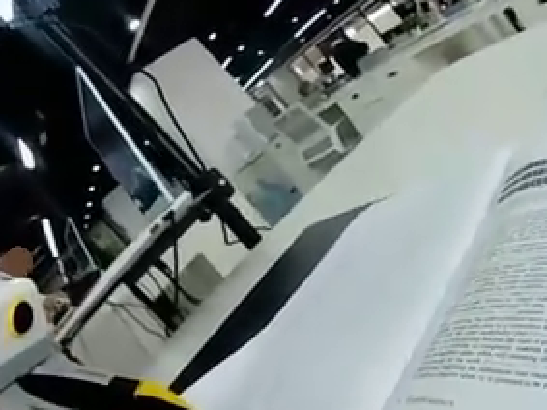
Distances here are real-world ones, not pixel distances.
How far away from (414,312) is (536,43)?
26.45 inches

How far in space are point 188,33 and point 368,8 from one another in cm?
242.6

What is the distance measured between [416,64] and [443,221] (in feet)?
8.326

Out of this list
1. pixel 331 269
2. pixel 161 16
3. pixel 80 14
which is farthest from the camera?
pixel 161 16

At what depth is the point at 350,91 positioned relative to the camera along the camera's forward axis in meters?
3.065

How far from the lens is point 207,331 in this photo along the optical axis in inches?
17.47

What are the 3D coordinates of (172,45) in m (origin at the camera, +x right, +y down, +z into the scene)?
(-1.260, -2.128, 4.926)

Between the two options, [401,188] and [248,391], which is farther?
[401,188]

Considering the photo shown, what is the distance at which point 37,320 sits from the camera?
0.237m

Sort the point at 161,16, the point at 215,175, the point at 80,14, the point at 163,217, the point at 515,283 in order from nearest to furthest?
the point at 515,283, the point at 163,217, the point at 215,175, the point at 80,14, the point at 161,16

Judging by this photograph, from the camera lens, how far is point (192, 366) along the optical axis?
1.254 feet

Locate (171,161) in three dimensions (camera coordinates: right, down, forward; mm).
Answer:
(-174, -80, 691)

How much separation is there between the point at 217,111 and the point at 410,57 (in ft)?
8.526

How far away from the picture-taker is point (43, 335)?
242 millimetres

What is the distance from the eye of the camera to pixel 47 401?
228mm

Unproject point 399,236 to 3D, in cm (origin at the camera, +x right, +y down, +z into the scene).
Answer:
(9.6, 2.2, 30.3)

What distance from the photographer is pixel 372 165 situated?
58.1cm

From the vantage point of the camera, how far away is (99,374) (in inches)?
10.28

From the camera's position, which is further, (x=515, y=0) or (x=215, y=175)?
(x=515, y=0)

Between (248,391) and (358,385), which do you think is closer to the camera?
(358,385)

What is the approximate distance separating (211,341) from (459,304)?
29.4cm

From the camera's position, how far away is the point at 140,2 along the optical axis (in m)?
3.634

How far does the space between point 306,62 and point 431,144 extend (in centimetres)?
524.8
